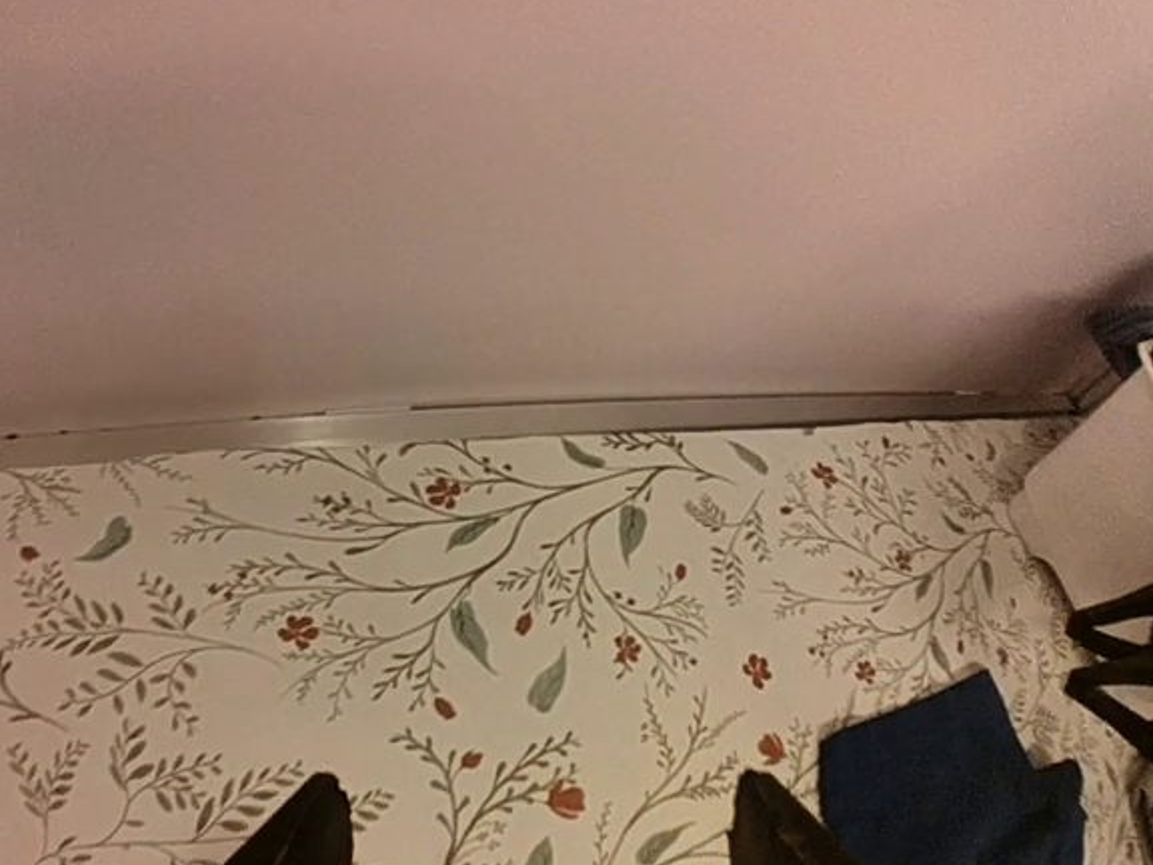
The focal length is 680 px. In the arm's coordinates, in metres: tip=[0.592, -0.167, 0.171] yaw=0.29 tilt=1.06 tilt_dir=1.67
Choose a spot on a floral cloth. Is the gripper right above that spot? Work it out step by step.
Floral cloth: at (537, 641)
Going straight down, the gripper lands at: (402, 834)
Gap right in the picture ≈ 0.053 m
Gap up in the picture ≈ 0.086 m
Picture right, in the arm's axes = (cos(yaw), sin(yaw)) = (cos(0.29), sin(0.29)) = (0.958, 0.286)
Picture up, in the arm's axes = (-sin(yaw), cos(yaw)) = (-0.286, 0.958)
Move = gap right * picture right + gap up * picture up = 0.053 * (0.958, 0.286) + 0.086 * (-0.286, 0.958) = (0.026, 0.098) m
Goal = tip + move = (0.592, -0.167) + (0.026, 0.098) = (0.618, -0.069) m
Length of the move = sqrt(0.026^2 + 0.098^2) = 0.101 m
Lined up (within 0.02 m)? 0.101 >= 0.02, so no
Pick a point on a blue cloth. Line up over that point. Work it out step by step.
Blue cloth: at (933, 795)
Going straight down, the gripper lands at: (402, 834)
Gap right in the picture ≈ 0.276 m
Gap up in the picture ≈ 0.004 m
Picture right, in the arm's axes = (cos(yaw), sin(yaw)) = (cos(0.29), sin(0.29)) = (0.958, 0.286)
Picture up, in the arm's axes = (-sin(yaw), cos(yaw)) = (-0.286, 0.958)
Move = gap right * picture right + gap up * picture up = 0.276 * (0.958, 0.286) + 0.004 * (-0.286, 0.958) = (0.263, 0.083) m
Goal = tip + move = (0.592, -0.167) + (0.263, 0.083) = (0.855, -0.084) m
Length of the move = sqrt(0.263^2 + 0.083^2) = 0.276 m
Lined up already (within 0.02 m)? 0.276 >= 0.02, so no
